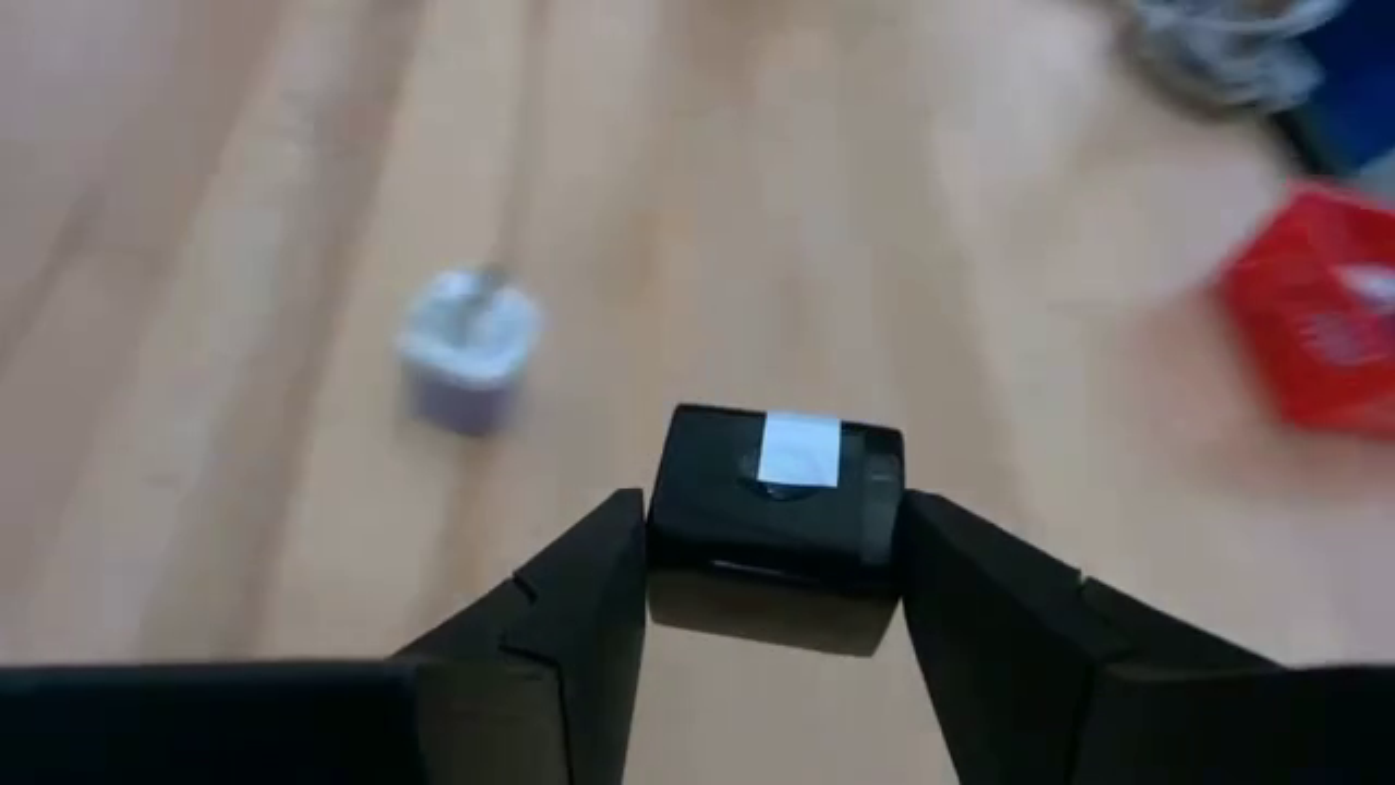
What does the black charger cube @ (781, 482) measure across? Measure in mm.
Probably around 33mm.
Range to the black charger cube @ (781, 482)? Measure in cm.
9.9cm.
